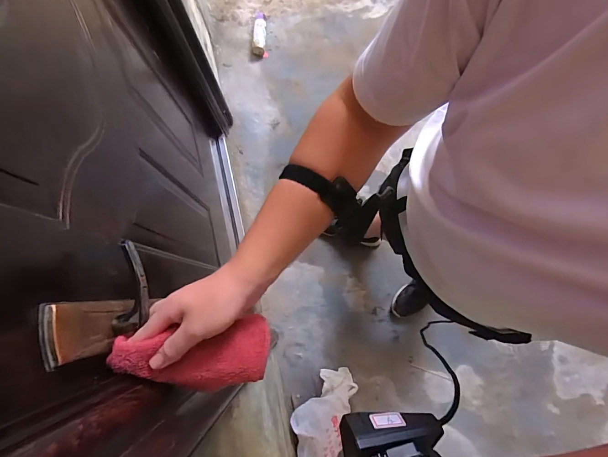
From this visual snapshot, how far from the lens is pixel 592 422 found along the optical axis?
56.93 inches

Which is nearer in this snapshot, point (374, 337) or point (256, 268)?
point (256, 268)

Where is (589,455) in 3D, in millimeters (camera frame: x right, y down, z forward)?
(167, 133, 196)

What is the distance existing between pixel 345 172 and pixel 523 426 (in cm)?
166.5

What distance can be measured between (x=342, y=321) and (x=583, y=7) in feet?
4.734

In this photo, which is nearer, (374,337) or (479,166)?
(479,166)

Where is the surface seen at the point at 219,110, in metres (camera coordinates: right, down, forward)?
(-0.382, -0.535, 1.519)

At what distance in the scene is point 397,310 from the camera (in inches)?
58.44

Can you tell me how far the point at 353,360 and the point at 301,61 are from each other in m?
1.514

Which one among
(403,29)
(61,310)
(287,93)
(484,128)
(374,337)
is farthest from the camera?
(287,93)

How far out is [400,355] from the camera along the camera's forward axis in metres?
1.488

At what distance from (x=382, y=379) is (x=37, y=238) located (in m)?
1.352

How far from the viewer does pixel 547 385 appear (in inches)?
57.81

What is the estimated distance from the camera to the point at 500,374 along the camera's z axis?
1512 millimetres

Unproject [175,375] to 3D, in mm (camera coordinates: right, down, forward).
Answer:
(-145, 165, 377)

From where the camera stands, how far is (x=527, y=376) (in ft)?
4.894

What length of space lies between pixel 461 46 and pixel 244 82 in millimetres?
1642

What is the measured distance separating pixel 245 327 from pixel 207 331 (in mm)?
63

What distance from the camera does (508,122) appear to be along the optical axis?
8.96 inches

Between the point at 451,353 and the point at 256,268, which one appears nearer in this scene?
the point at 256,268

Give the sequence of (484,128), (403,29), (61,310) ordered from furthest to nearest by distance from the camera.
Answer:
1. (61,310)
2. (403,29)
3. (484,128)

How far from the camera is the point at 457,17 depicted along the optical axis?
242 millimetres

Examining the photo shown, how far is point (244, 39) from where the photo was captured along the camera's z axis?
179.1cm
